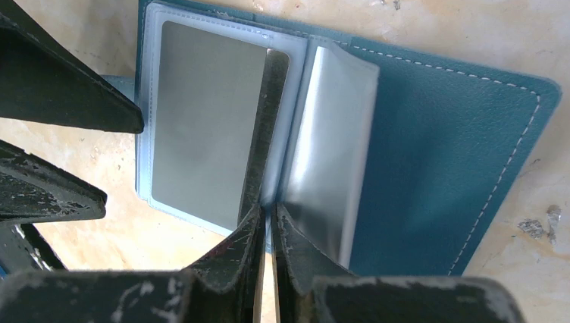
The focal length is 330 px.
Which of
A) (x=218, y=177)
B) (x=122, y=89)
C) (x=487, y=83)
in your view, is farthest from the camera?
(x=122, y=89)

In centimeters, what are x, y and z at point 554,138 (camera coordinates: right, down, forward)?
(8.5, -0.7, 10.4)

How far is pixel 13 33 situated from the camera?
116mm

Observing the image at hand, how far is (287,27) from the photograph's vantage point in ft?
0.413

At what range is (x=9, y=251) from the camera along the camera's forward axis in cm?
26.8

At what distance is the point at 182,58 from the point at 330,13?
6.2 centimetres

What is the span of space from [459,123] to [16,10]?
0.165 meters

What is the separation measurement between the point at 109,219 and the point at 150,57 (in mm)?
118

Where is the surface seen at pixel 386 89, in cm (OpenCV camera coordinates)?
(3.6, -2.5, 11.6)

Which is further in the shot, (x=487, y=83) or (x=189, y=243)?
(x=189, y=243)

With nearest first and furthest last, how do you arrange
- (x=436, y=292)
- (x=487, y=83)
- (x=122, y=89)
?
1. (x=436, y=292)
2. (x=487, y=83)
3. (x=122, y=89)

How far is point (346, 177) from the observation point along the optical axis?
0.393ft

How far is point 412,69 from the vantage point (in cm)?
11.1

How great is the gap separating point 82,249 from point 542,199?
263 mm

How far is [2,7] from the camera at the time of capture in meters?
0.115

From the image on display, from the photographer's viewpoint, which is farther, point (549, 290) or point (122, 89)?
point (122, 89)

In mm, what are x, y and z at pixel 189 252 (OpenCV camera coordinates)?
(-55, 52, 185)

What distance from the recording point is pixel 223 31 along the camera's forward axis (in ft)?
0.407

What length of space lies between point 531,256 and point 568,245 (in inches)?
0.44

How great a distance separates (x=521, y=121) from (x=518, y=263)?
0.052m

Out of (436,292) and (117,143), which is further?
(117,143)

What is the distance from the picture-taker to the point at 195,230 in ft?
0.584

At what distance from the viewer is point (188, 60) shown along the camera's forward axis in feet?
0.436
